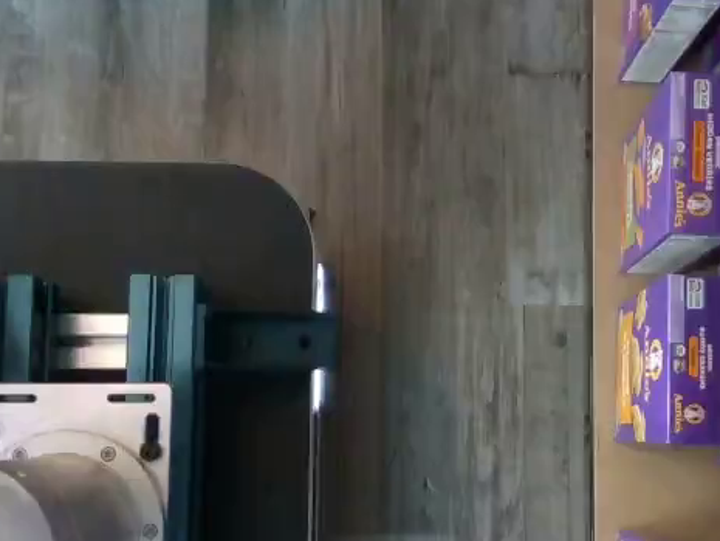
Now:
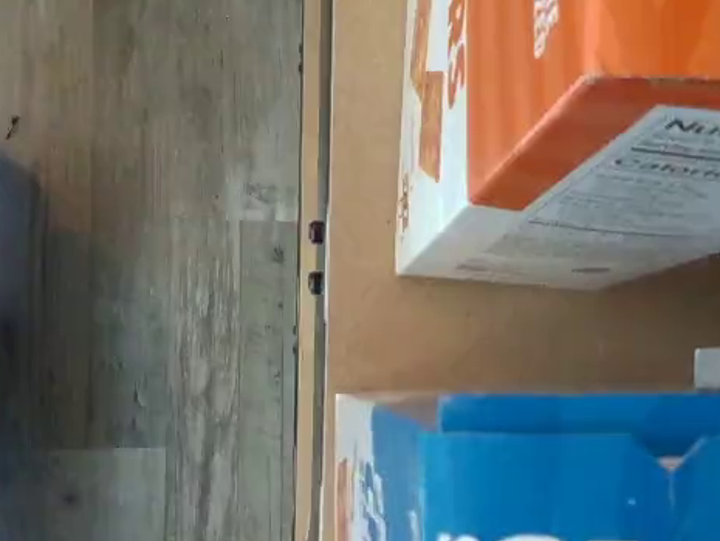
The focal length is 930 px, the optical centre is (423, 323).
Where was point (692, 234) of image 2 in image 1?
out of view
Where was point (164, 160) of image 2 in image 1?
[450, 249]
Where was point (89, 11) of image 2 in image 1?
[378, 109]
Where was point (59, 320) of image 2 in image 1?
[353, 407]
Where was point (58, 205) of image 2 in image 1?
[351, 296]
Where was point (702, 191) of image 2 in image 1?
out of view
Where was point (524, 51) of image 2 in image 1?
out of view
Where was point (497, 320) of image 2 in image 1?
out of view
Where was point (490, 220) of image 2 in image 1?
out of view
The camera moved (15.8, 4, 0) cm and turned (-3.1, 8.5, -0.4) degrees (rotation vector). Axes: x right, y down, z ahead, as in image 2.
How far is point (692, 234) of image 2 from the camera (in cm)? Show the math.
Same point in image 1: out of view, so can't triangulate
Estimated depth ≈ 20.8 cm
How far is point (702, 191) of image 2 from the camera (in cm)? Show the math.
Same point in image 1: out of view, so can't triangulate
Estimated depth ≈ 16.7 cm
